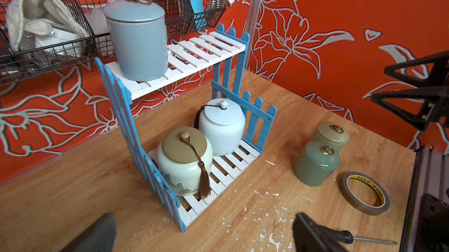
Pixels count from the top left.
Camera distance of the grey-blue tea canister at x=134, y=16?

0.218 metres.

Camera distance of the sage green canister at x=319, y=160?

0.420 metres.

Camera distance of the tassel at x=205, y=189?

0.393 metres.

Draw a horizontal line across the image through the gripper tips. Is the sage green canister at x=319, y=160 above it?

Yes.

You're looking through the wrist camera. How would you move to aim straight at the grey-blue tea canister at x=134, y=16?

0.083 metres to the left, then 0.094 metres up.

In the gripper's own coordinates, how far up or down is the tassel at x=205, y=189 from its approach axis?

0.218 metres down.

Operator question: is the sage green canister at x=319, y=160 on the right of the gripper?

Yes.

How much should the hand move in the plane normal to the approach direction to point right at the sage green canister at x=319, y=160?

0.274 metres to the right, then 0.182 metres down.

